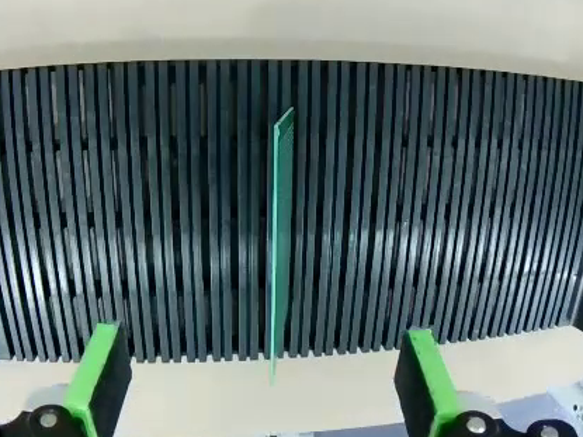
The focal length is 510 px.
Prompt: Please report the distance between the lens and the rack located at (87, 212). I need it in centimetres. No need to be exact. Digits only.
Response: 26

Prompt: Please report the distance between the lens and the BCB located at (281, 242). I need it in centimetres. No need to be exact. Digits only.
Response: 28

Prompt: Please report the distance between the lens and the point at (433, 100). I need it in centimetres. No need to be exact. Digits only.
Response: 27

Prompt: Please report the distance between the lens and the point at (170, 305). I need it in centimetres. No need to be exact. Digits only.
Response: 28

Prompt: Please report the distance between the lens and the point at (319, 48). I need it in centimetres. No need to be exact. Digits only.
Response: 27

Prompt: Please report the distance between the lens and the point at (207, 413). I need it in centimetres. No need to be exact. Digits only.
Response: 34

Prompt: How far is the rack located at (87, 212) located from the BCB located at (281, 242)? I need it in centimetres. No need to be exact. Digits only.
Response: 11

